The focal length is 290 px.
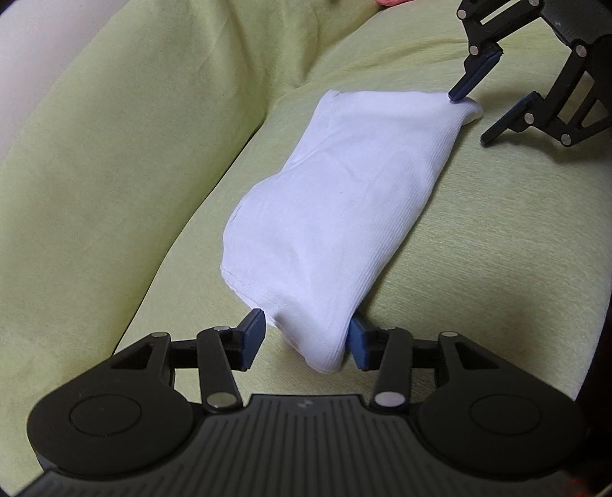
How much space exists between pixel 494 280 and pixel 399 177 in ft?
0.317

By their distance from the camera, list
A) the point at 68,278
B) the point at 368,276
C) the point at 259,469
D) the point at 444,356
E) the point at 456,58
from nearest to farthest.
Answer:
the point at 259,469 → the point at 444,356 → the point at 368,276 → the point at 456,58 → the point at 68,278

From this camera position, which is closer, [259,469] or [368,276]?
[259,469]

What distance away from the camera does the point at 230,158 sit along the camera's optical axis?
1.903ft

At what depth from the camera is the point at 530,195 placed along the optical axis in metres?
0.147

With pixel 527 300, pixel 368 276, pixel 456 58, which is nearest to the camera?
pixel 527 300

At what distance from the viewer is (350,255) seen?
186 millimetres

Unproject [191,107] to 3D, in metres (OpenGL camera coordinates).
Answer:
(-0.230, 0.288, -0.487)

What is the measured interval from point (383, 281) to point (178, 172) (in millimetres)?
482

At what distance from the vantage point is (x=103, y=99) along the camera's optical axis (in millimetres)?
372

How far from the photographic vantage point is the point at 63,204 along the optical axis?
386 mm

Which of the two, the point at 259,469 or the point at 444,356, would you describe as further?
the point at 444,356

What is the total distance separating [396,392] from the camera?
63 mm

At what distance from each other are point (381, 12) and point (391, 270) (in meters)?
0.824

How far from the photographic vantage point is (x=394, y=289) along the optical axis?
0.187m

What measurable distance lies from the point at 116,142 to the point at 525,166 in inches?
23.38

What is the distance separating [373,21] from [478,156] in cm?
67.6

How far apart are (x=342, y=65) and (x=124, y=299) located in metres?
0.671

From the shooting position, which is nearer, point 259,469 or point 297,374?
point 259,469

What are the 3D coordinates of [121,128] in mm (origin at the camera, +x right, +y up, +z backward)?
(-345, 230, -416)

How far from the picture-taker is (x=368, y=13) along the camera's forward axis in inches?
23.62

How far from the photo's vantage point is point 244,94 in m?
0.554

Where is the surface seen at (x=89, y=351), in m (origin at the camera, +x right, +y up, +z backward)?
(-0.503, -0.232, -0.491)
